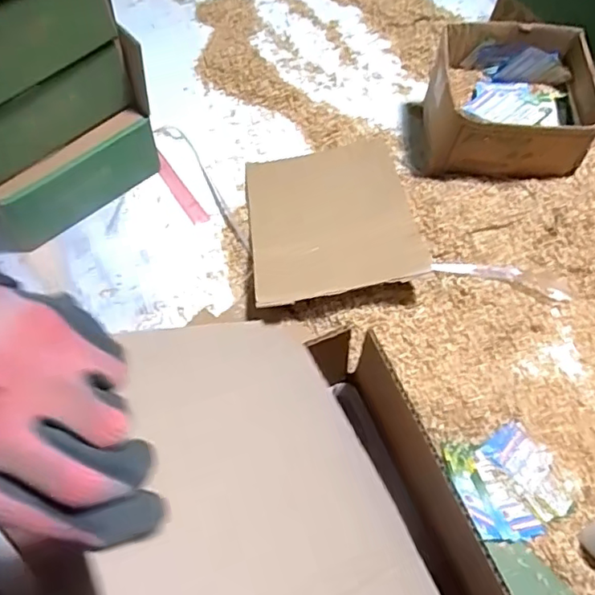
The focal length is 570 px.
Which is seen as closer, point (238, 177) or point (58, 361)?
point (58, 361)

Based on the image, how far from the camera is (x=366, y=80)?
2.715ft

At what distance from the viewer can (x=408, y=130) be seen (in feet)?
2.590

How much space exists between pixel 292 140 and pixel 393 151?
0.136m

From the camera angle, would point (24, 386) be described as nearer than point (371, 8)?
Yes

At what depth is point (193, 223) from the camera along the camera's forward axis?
0.691 metres

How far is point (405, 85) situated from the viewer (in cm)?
83.2

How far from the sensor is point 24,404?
0.666 ft

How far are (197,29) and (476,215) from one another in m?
0.519

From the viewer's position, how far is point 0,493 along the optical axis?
204 mm

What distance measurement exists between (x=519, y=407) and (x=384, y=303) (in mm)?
172

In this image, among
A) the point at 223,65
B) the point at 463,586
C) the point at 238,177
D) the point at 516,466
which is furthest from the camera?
the point at 223,65

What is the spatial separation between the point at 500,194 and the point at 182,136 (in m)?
0.414

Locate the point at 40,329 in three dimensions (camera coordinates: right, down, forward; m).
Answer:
(-0.098, 0.012, 0.217)

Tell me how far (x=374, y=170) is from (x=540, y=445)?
14.49 inches

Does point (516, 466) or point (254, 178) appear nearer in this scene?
point (516, 466)

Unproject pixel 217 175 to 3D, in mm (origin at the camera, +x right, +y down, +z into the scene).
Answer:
(-104, -158, 731)

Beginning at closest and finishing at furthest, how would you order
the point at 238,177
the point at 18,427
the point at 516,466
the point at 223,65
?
the point at 18,427, the point at 516,466, the point at 238,177, the point at 223,65

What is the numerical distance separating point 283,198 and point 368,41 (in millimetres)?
351

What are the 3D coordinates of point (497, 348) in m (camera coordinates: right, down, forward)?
(0.216, 0.055, 0.621)

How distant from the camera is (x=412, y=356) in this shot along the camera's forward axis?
585mm

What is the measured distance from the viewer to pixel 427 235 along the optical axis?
651mm

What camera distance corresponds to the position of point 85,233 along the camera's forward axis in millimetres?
673
